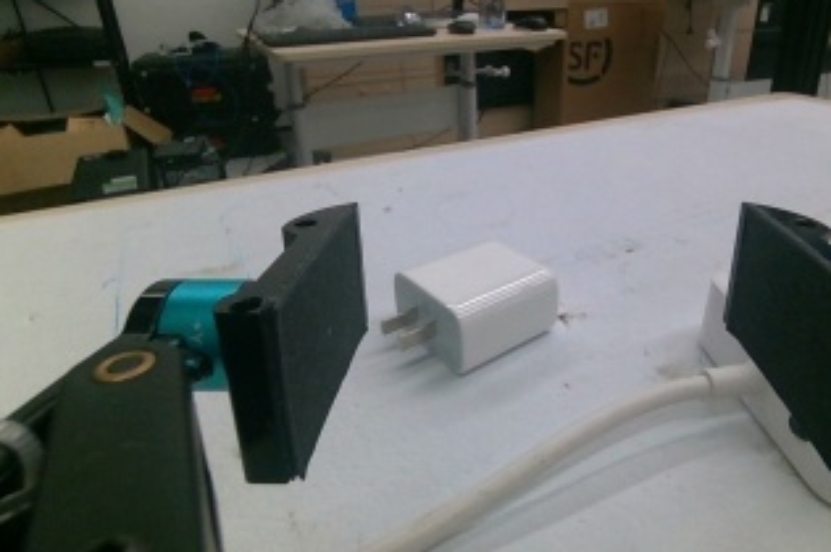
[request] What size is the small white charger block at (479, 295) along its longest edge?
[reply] 6.5 centimeters.
